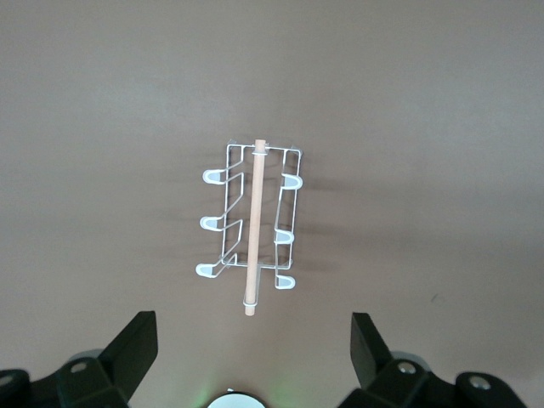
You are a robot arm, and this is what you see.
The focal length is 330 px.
Q: To line the hand up with the cup holder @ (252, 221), how far left or right, and how far up or down, in inches? Just the number. Positive means right and up.
A: [-0.8, 0.7]
Q: How far ahead of your fingertips is the cup holder, counting only the way the gripper faces, in inches? Just the number.
A: 11.2
